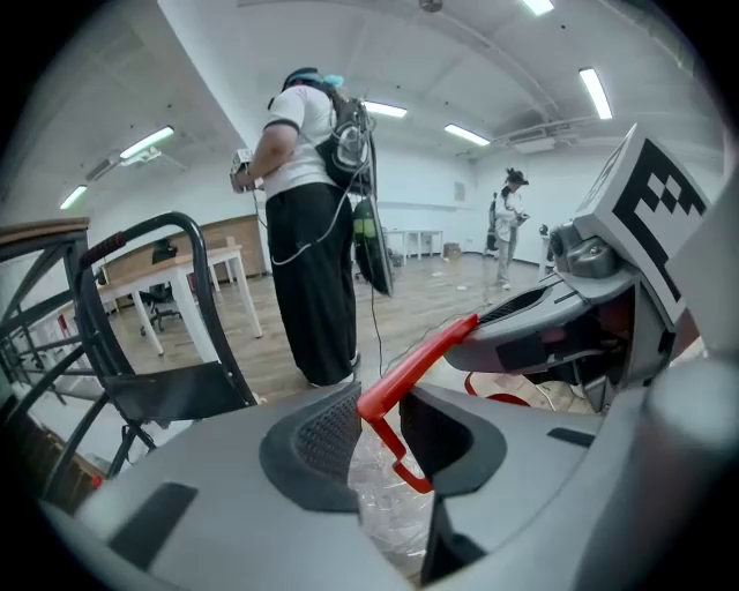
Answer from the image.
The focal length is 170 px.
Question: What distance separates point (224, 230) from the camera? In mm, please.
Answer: 2967 mm.

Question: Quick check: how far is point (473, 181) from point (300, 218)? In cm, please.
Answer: 617.0 cm.

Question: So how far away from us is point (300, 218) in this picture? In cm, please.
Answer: 51.2 cm.

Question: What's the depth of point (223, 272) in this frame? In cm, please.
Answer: 326.4 cm.

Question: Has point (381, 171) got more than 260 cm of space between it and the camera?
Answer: Yes.

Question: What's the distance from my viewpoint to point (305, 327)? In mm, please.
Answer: 655 mm.

